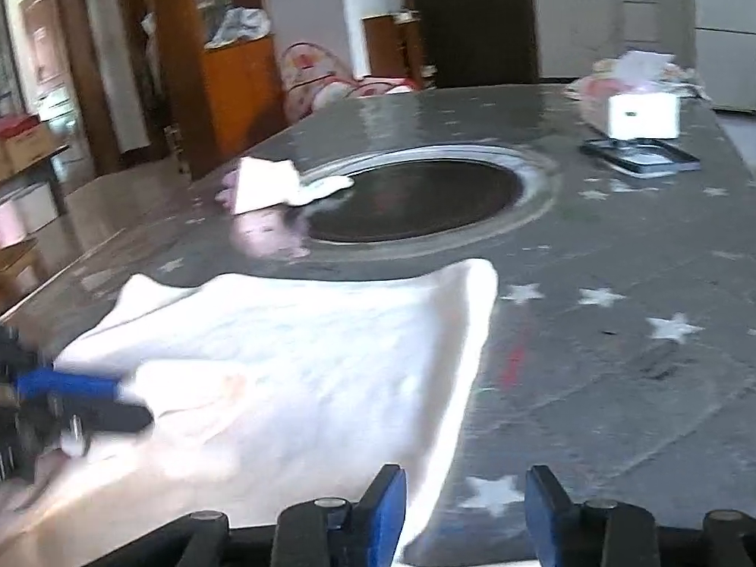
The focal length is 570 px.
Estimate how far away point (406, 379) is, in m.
0.277
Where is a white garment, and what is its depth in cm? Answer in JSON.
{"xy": [280, 390], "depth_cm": 28.1}
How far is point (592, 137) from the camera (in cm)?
63.7
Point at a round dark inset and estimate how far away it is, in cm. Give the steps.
Pixel: (415, 198)
Edge pixels: (311, 213), (522, 184)
Span in the image = √((522 − 311)² + (213 − 184)²) = 213 px
Actual span ≈ 20.2 cm
Depth = focal length × actual span ÷ span in the image = 570 × 20.2 ÷ 213 = 54.1 cm
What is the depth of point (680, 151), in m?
0.549
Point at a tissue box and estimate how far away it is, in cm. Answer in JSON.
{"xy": [622, 115], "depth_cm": 58.9}
